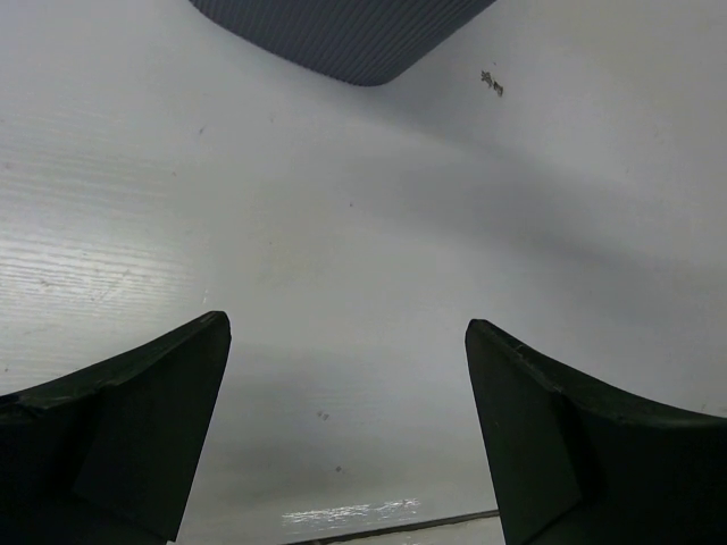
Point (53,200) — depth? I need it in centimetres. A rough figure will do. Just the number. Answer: 25
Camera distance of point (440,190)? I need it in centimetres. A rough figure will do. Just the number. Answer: 38
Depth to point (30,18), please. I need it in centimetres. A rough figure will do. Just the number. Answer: 26
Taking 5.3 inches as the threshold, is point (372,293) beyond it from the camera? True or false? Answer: True
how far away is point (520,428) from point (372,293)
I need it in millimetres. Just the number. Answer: 242
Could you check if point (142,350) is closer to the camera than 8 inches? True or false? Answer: True
